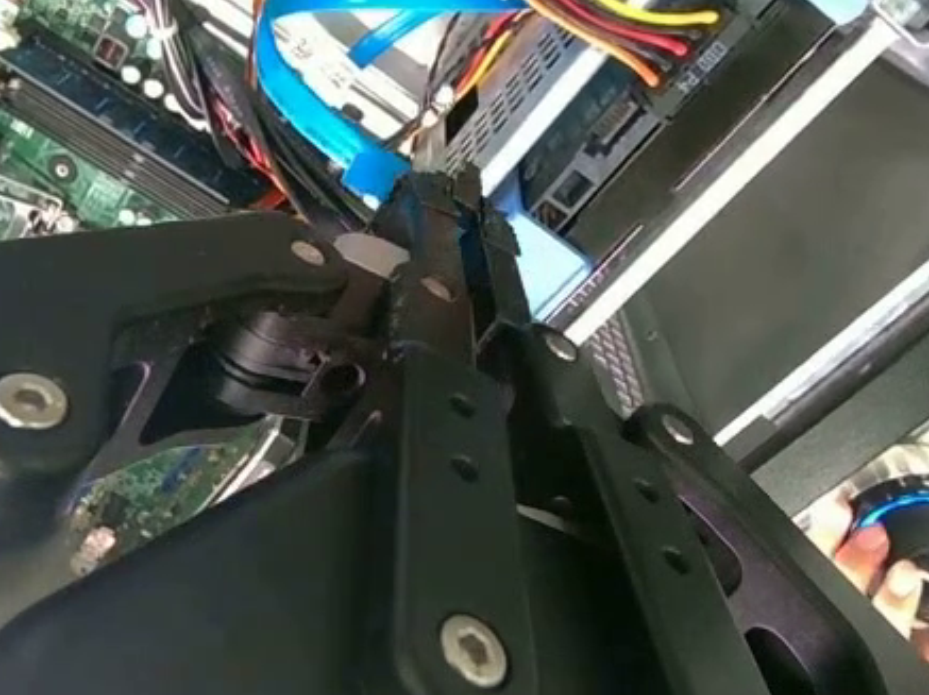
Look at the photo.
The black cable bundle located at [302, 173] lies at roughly 10.3 inches from the camera.
